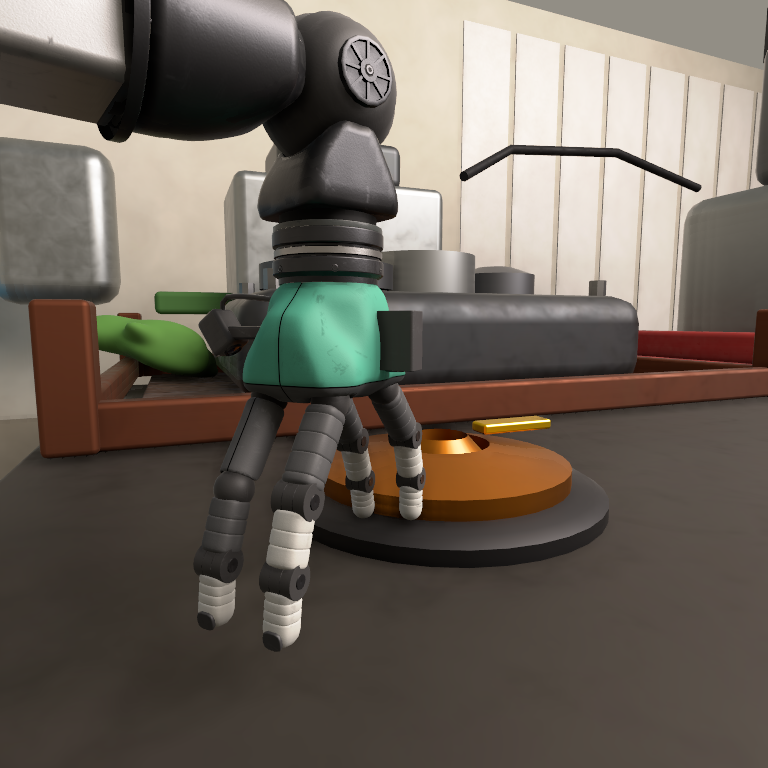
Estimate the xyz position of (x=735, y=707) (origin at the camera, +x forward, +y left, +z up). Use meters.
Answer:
(0.216, -0.147, -0.135)

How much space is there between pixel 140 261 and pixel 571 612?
7.587 ft

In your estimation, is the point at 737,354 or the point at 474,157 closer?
the point at 737,354

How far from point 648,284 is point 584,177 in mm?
809

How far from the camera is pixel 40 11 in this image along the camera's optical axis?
170mm

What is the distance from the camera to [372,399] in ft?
1.00

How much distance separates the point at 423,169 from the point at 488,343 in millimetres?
1945

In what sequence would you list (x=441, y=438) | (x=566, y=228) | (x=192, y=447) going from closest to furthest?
(x=441, y=438) < (x=192, y=447) < (x=566, y=228)

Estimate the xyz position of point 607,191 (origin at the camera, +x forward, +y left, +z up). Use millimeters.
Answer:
(3060, -1323, 1140)

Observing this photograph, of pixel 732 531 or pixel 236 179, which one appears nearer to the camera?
pixel 732 531

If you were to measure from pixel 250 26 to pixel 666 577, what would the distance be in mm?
371

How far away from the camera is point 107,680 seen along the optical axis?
232 mm

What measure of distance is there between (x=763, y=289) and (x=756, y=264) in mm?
71

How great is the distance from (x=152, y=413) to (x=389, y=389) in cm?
43.6

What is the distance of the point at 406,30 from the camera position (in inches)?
98.82

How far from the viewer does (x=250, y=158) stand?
7.580ft

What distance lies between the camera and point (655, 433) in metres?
0.74

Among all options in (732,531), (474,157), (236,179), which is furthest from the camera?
(474,157)

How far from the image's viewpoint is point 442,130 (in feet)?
8.65

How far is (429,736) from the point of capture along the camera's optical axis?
0.658ft

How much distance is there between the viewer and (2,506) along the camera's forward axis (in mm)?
451

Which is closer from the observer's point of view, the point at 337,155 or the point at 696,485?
the point at 337,155

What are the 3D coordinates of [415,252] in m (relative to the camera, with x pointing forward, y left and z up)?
(1.055, -0.064, 0.268)
